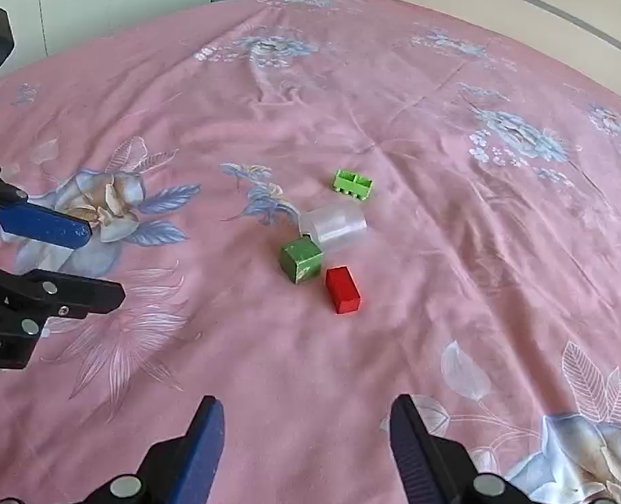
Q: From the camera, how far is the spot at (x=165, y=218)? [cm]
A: 43.4 cm.
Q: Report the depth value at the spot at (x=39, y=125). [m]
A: 0.573 m.
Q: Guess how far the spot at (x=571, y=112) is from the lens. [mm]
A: 1014 mm.
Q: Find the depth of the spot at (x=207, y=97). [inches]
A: 26.1 in.
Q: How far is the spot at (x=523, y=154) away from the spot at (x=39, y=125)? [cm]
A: 85.6 cm.
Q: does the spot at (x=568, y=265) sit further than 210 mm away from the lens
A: Yes.
